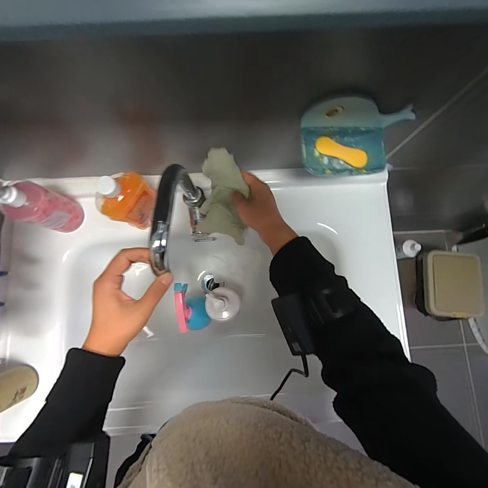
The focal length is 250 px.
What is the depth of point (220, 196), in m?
0.408
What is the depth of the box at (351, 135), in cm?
35.5
